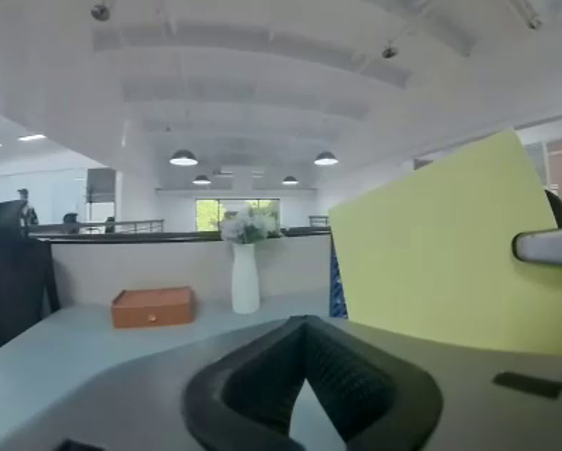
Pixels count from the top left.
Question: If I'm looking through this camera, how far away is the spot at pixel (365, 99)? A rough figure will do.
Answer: Around 4.1 m.

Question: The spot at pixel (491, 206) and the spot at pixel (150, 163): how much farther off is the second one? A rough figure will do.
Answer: Around 5.4 m.

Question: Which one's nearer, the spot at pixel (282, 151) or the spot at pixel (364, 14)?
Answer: The spot at pixel (364, 14).

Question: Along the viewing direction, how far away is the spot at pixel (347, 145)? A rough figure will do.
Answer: Around 5.6 m.

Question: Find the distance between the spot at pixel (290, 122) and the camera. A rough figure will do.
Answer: Around 5.0 m.

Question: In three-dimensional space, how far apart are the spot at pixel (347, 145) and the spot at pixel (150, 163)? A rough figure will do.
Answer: Around 5.7 m.

